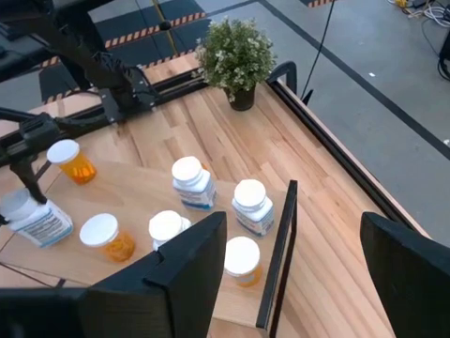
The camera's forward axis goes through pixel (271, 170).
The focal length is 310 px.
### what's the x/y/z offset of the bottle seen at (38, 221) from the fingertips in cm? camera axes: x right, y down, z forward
(-31.1, 4.8, 28.6)

